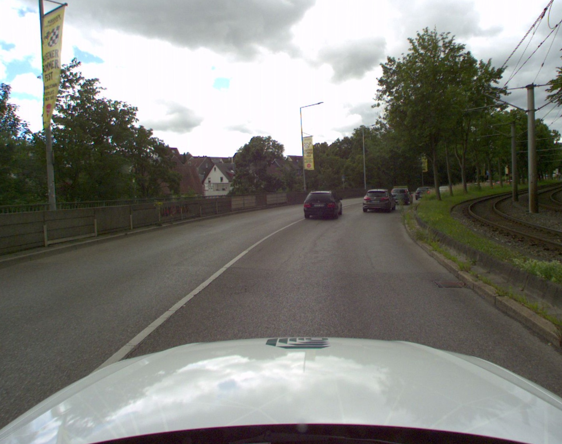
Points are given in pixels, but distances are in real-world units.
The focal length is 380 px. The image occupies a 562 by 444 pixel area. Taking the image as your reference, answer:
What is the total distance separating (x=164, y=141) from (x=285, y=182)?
60.8ft

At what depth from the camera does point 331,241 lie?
1181 centimetres

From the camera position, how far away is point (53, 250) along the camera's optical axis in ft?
31.3

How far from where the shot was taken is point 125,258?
9163 millimetres

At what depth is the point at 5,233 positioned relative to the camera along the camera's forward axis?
28.5 ft

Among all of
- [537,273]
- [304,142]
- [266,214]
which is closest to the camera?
[537,273]

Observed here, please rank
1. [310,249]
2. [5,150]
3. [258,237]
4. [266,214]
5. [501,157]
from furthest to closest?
[501,157]
[266,214]
[5,150]
[258,237]
[310,249]

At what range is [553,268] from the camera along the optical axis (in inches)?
210

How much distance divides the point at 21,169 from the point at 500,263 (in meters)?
20.5

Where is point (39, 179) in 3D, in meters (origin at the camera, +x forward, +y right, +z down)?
(19.04, -11.89, -2.10)

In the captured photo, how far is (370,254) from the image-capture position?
9.43 meters

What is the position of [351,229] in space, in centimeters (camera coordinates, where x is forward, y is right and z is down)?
(1517, 285, 26)

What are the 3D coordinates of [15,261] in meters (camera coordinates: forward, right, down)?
(8.36, -5.64, 0.80)

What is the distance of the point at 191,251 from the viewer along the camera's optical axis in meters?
10.1

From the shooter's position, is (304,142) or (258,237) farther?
(304,142)

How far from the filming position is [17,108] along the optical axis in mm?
20646

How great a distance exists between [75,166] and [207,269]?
1691 centimetres

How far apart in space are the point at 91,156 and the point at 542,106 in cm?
2490

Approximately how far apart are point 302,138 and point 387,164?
40.2 meters

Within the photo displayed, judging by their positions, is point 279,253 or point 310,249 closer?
point 279,253

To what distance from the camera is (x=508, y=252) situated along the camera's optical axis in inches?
289

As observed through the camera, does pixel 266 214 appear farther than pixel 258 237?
Yes

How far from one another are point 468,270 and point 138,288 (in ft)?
18.6
